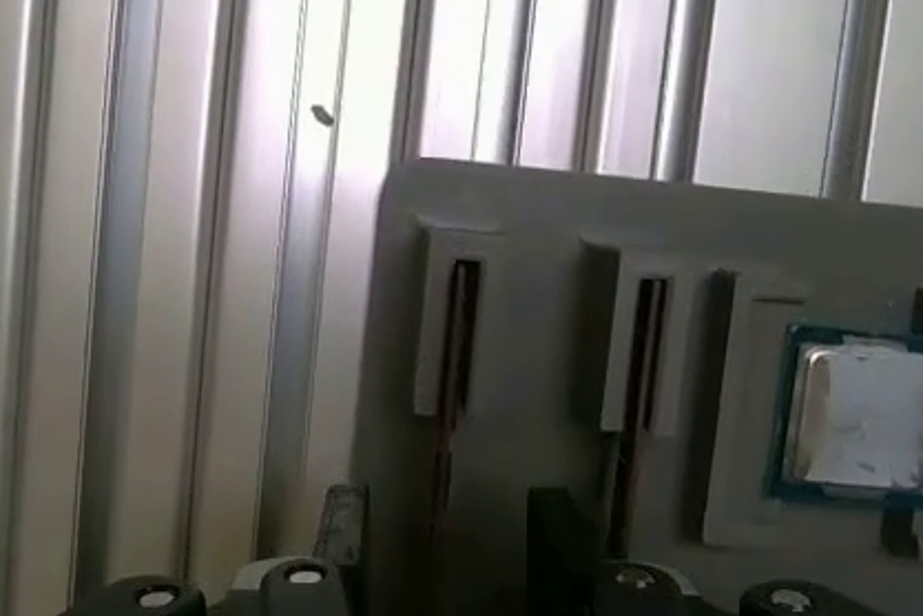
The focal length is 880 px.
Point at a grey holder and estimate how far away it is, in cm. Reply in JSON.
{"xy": [563, 211], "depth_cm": 18.4}
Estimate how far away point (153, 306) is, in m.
0.190
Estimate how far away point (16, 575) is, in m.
0.193
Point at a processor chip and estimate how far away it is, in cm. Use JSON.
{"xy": [868, 415], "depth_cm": 18.0}
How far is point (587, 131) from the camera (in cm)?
19.1
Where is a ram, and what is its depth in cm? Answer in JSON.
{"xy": [454, 348], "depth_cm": 17.1}
